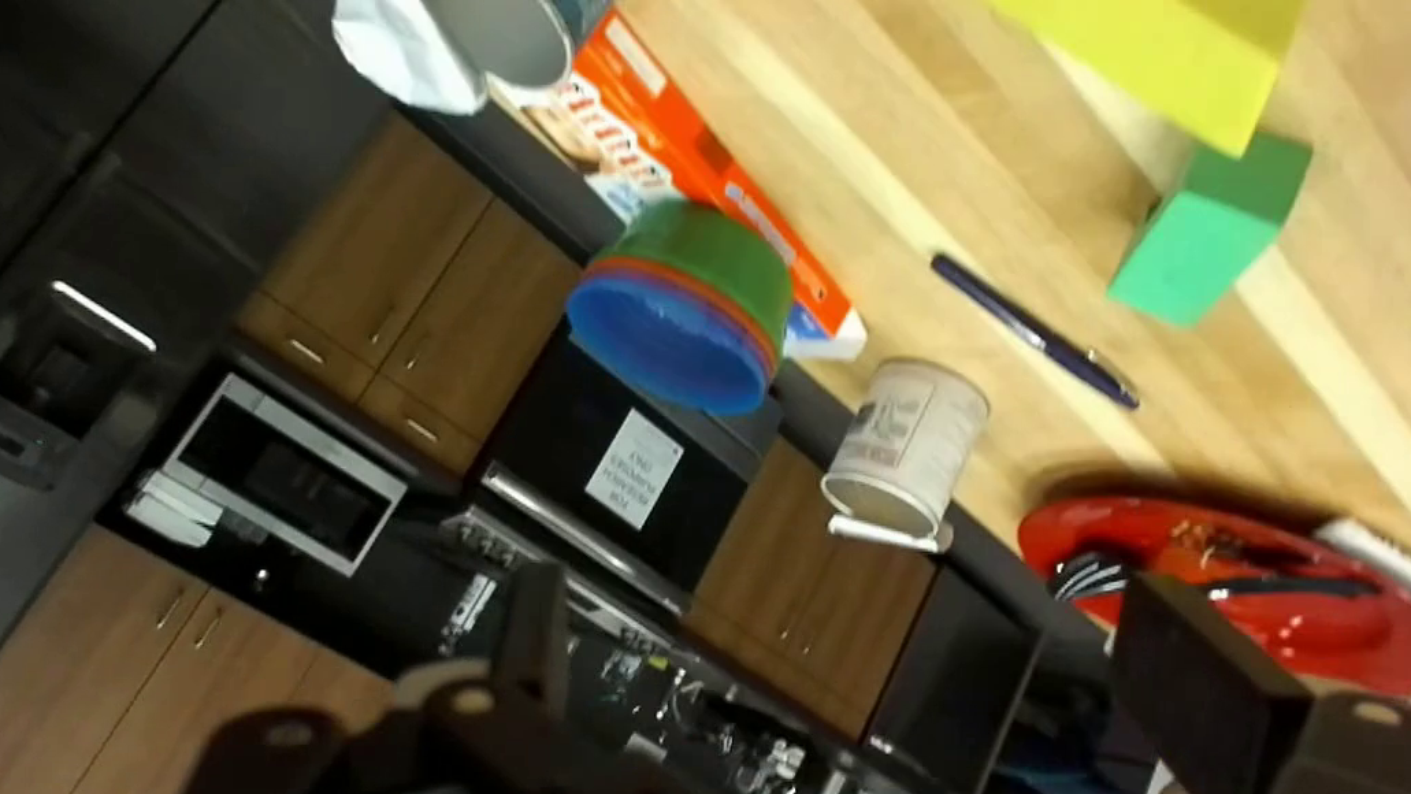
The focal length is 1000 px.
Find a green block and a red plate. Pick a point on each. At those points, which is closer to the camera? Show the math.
Green block: pixel (1213, 234), depth ≈ 35.6 cm
Red plate: pixel (1404, 637), depth ≈ 60.9 cm
Depths: 35.6 < 60.9
Closer to the camera: green block
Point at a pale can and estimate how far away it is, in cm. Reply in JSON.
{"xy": [910, 430], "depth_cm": 59.4}
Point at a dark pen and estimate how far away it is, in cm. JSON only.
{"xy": [1035, 334], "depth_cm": 52.3}
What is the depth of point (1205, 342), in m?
0.477
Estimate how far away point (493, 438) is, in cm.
272.3
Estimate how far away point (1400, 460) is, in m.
0.489
